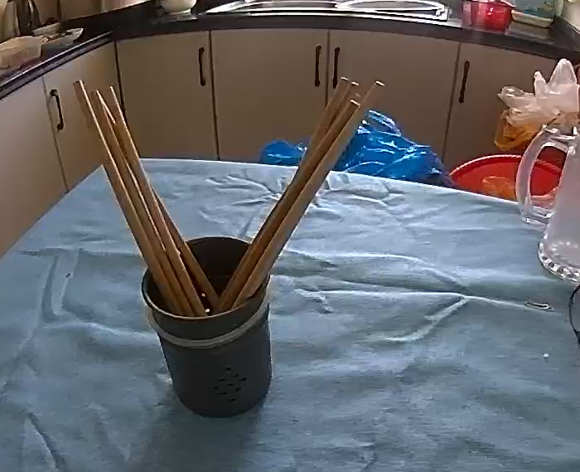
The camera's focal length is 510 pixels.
**how far away is the spot at (134, 188) from the camera in this shot
[A] 31.4 centimeters
[B] 14.5 centimeters**
A

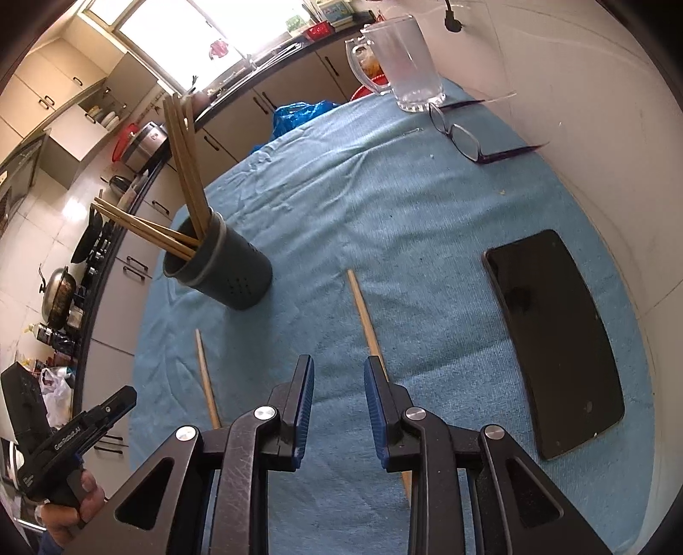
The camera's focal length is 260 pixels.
**how far away is the spot at (491, 303) from the camera in this shot
[A] 17.3 centimeters
[B] 5.2 centimeters
[C] 9.4 centimeters**
A

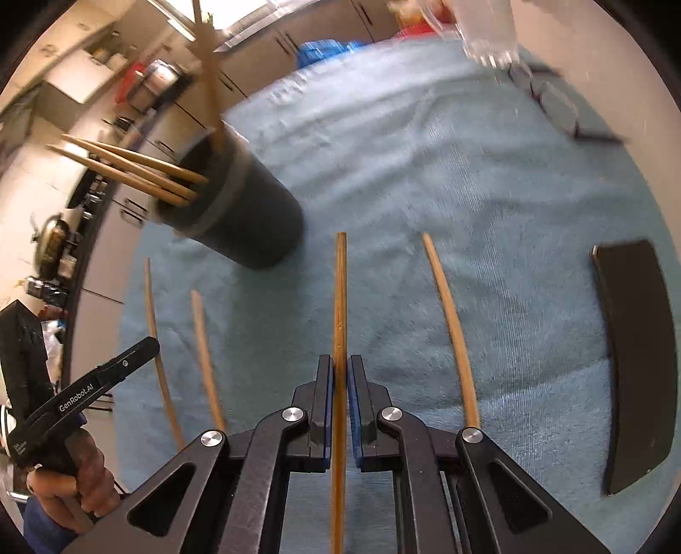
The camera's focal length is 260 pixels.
**how far away is the spot at (547, 306) from the camera in this shot
[A] 5.7 centimeters
[B] 1.4 centimeters
[C] 11.8 centimeters
[D] 2.8 centimeters**
C

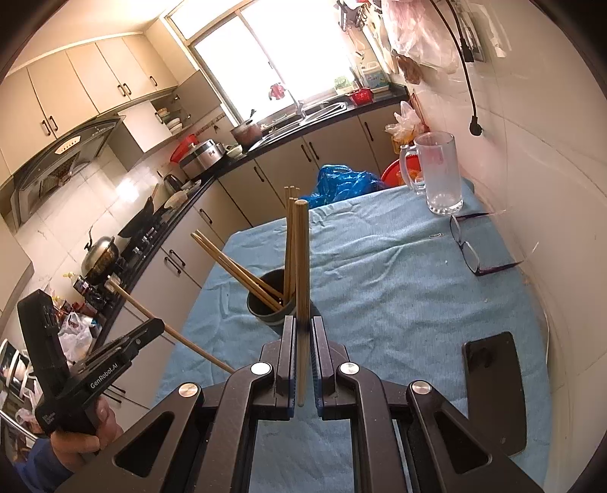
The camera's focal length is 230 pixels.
**how far away is the spot at (403, 82) from the camera in this shot
[A] 49.2 centimeters
[B] 323.7 centimeters
[C] 92.2 centimeters
[D] 172.7 centimeters**
C

